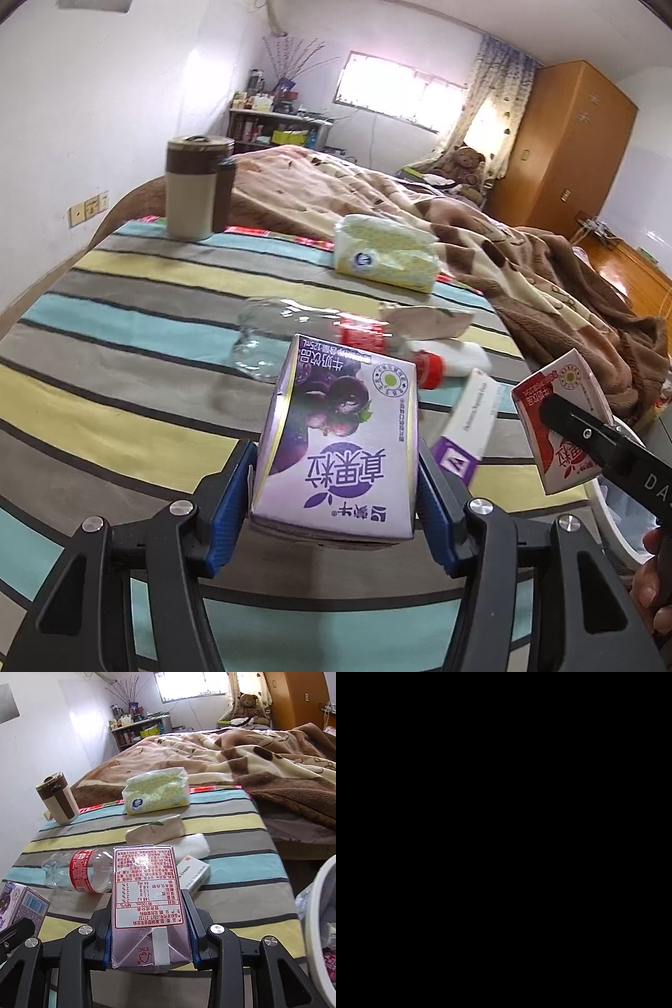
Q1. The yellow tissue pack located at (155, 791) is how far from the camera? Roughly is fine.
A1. 371 millimeters

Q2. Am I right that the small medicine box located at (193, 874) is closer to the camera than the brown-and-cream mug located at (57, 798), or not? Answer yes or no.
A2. yes

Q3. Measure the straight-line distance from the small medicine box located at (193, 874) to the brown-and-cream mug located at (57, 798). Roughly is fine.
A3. 359 millimeters

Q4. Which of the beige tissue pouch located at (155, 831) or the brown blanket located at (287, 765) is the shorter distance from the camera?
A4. the beige tissue pouch

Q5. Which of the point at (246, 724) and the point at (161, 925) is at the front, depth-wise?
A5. the point at (161, 925)

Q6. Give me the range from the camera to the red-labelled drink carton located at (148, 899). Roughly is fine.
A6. 87 millimeters

